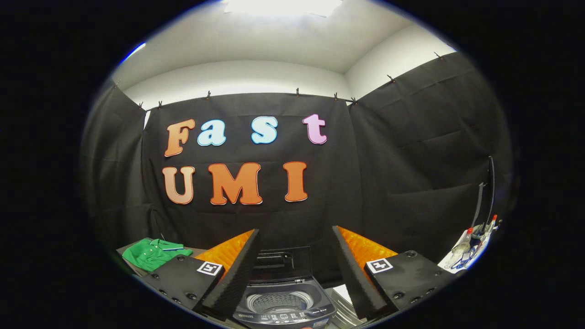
Estimate the camera's range to the spot at pixel (295, 209). I need it in centimeters.
Answer:
105.6 centimetres.
How far from the camera would you say the spot at pixel (371, 221) is (centimeters)?
Answer:
106.2 centimetres.
Between the spot at pixel (265, 281) and the spot at pixel (194, 200), which is nearer the lens?
Answer:
The spot at pixel (265, 281).
Depth of the spot at pixel (267, 227) from the viewer (centimeters)?
Answer:
100.1 centimetres.
